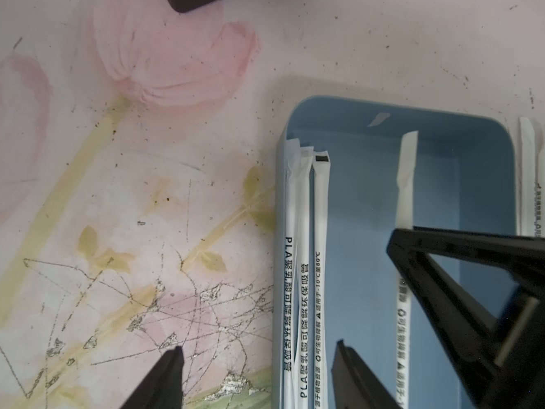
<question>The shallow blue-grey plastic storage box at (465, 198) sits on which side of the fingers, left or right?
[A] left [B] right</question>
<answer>[B] right</answer>
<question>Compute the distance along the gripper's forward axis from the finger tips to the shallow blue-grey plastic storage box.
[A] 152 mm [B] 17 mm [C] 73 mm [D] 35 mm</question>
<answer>[A] 152 mm</answer>
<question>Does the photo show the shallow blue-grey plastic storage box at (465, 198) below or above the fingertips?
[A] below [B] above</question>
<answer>[B] above</answer>
